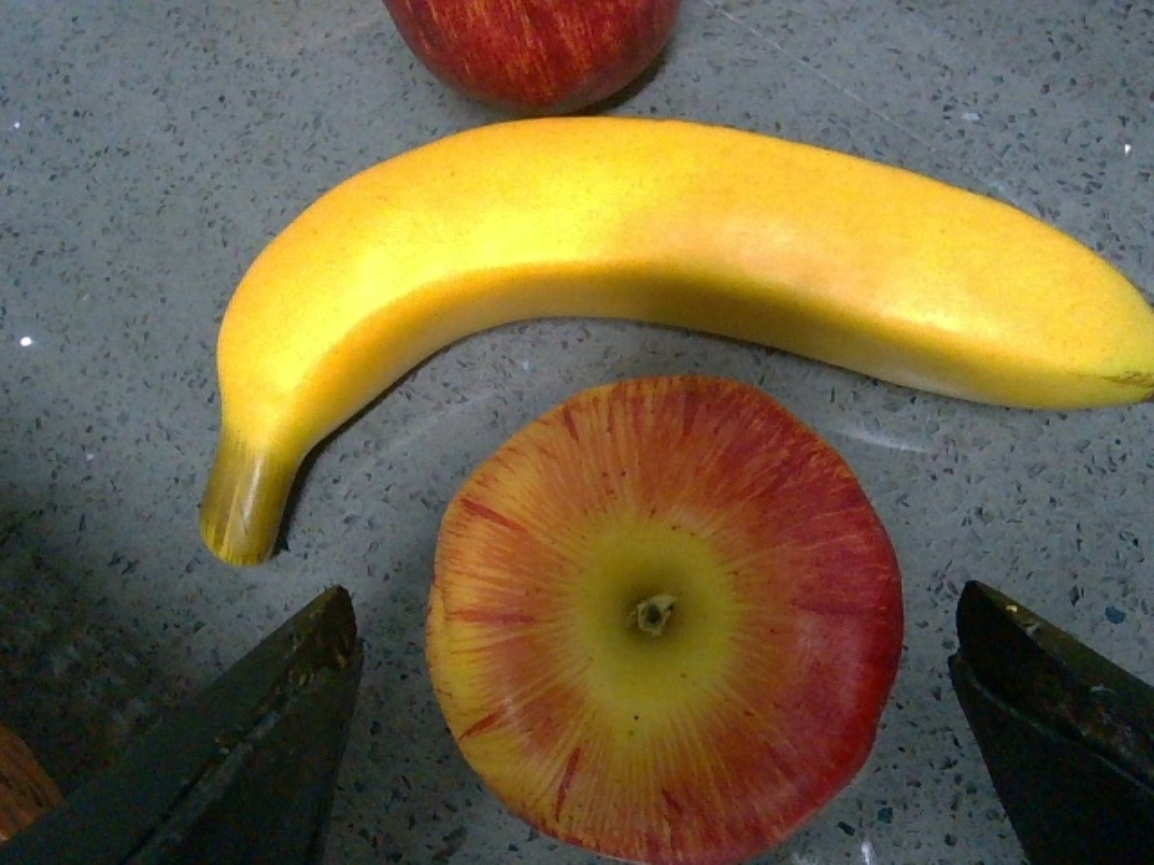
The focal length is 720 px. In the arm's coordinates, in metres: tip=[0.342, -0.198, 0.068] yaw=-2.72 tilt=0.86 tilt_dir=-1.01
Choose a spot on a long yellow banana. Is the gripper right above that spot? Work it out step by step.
Long yellow banana: pixel (686, 244)
Going straight down, the gripper lands at: (639, 594)
Offset right in the picture ≈ 0.009 m
Offset up in the picture ≈ 0.065 m
Picture right, in the arm's axes = (cos(yaw), sin(yaw)) = (cos(-2.72), sin(-2.72)) = (-0.912, -0.409)
Picture up, in the arm's axes = (-sin(yaw), cos(yaw)) = (0.409, -0.912)
Move = offset right × picture right + offset up × picture up = 0.009 × (-0.912, -0.409) + 0.065 × (0.409, -0.912) = (0.018, -0.063) m
Goal = tip + move = (0.342, -0.198) + (0.018, -0.063) = (0.360, -0.261) m
Distance to move = √(0.018² + (-0.063)²) = 0.066 m
Lined up (within 0.02 m)? 0.066 ≥ 0.02, so no
